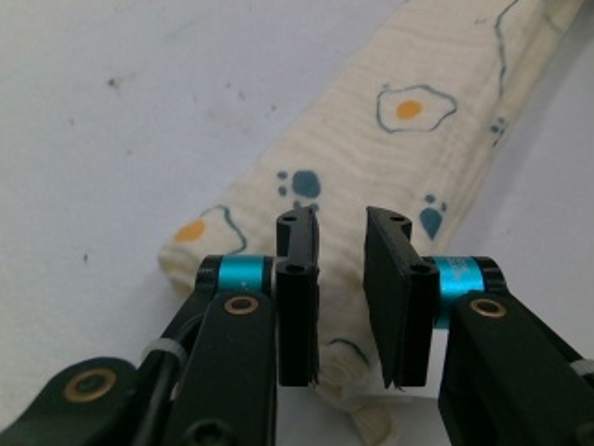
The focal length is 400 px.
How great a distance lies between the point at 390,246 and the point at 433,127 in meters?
0.073

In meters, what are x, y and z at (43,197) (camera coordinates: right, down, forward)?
(-0.093, -0.009, 0.149)

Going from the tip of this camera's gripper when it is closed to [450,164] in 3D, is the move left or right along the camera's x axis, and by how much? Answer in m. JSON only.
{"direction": "right", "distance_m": 0.039}

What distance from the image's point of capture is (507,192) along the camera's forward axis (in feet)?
0.522

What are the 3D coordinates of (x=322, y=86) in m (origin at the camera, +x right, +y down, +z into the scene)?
(0.012, -0.063, 0.185)

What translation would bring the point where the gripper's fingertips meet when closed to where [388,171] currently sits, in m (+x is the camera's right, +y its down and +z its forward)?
(0.018, -0.024, 0.014)

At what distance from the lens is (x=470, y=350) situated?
64mm

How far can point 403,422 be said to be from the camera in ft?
0.315

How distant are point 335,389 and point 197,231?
0.054 meters

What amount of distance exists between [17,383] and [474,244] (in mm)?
154

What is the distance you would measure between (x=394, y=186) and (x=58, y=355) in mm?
113

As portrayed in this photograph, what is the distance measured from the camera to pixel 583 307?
13.6 cm

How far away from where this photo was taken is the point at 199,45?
0.645 feet

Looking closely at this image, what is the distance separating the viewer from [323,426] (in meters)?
0.100

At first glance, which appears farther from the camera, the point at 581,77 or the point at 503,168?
the point at 581,77

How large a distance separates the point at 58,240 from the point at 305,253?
0.103 m

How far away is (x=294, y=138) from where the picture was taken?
144mm

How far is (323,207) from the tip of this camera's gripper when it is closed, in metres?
0.014

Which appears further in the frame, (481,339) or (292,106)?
(292,106)

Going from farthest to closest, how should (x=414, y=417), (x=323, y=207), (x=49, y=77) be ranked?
(x=49, y=77), (x=323, y=207), (x=414, y=417)

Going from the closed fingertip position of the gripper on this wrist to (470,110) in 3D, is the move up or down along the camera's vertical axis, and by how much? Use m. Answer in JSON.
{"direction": "up", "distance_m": 0.049}

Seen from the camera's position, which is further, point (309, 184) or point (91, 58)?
point (91, 58)

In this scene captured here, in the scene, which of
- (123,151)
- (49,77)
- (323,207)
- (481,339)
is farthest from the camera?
(49,77)

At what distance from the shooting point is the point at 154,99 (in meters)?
0.177

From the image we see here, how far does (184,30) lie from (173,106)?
0.175ft

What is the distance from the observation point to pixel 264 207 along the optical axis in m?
0.120

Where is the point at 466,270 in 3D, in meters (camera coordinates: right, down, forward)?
(0.034, 0.010, 0.081)
